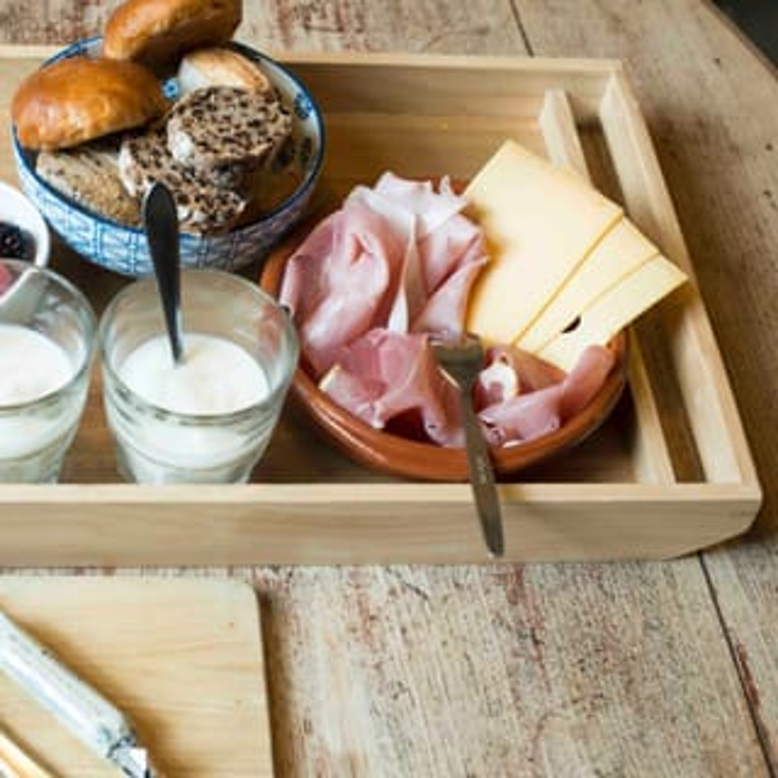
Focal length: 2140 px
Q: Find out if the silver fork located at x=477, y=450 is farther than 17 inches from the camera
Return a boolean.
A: True
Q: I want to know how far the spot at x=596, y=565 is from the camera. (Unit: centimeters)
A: Depth: 94.4 centimeters.
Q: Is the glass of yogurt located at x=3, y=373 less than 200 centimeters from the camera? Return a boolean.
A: True
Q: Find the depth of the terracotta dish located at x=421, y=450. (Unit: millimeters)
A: That's 915 millimeters.
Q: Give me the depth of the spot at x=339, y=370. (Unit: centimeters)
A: Close to 93.2 centimeters.
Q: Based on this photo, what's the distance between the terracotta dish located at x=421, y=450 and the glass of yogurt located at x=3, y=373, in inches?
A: Best guess: 7.1 inches.
